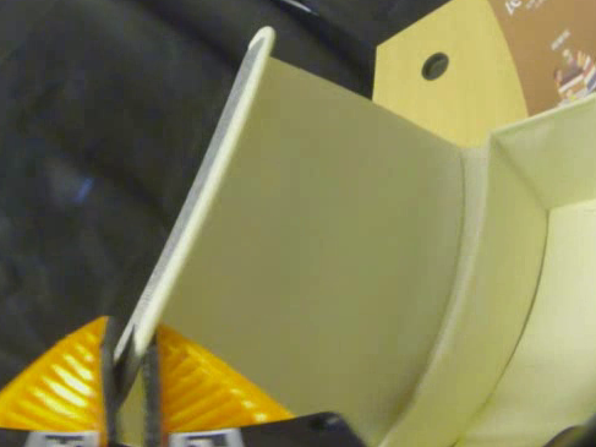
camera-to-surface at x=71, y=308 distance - 558 mm
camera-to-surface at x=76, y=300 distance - 564 mm
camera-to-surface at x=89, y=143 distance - 594 mm
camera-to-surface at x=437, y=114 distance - 596 mm
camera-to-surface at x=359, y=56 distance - 921 mm
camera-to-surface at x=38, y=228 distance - 539 mm
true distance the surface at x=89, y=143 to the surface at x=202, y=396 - 624 mm
